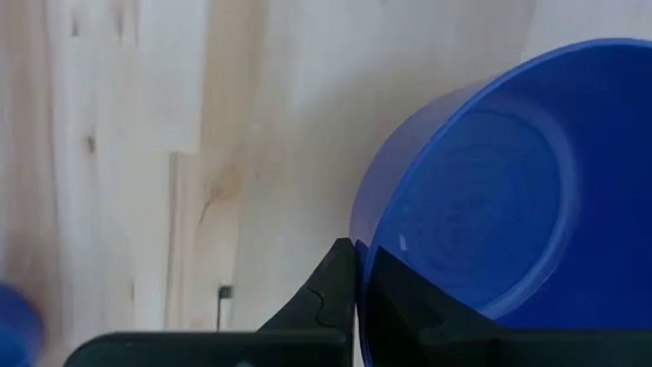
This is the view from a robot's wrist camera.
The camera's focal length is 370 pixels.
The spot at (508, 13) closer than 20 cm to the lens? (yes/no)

No.

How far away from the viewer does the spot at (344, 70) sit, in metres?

0.28

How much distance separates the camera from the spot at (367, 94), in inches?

12

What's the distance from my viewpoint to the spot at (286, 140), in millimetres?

288

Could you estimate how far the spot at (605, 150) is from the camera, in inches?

5

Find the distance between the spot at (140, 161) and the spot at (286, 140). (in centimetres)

11

